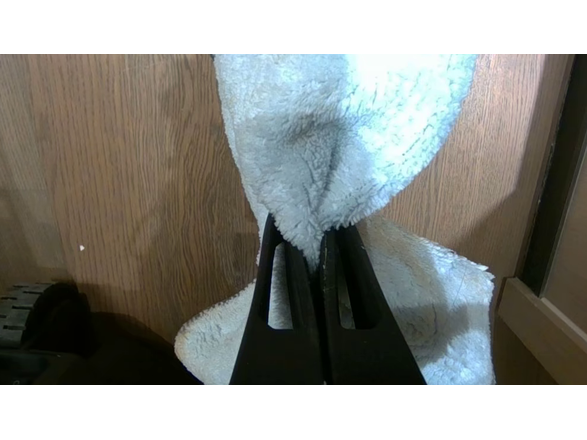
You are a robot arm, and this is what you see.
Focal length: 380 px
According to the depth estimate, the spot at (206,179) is 472 millimeters from the camera.
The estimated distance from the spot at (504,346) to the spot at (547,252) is 186 millimeters.
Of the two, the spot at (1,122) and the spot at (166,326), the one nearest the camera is the spot at (1,122).
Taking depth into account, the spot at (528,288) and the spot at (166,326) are 504 millimeters apart.
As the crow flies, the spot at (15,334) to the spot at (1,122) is 255 millimeters.
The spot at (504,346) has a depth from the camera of 580 millimeters.
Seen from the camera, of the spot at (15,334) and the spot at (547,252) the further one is the spot at (547,252).
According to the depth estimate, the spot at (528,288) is 506 millimeters from the camera.
